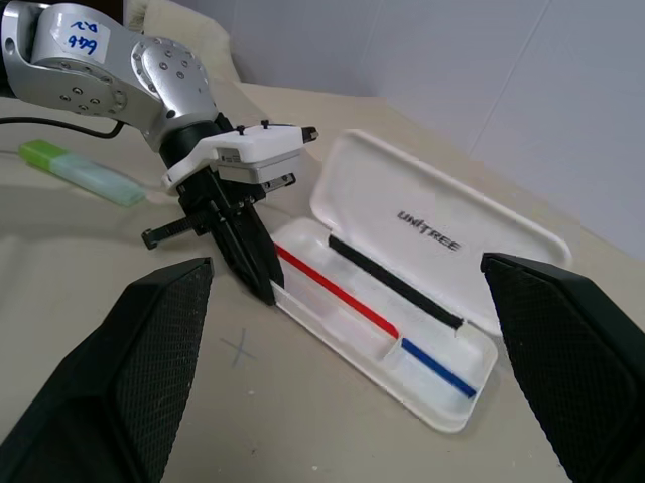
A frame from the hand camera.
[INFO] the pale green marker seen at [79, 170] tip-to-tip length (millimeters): 108
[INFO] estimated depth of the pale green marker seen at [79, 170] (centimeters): 34
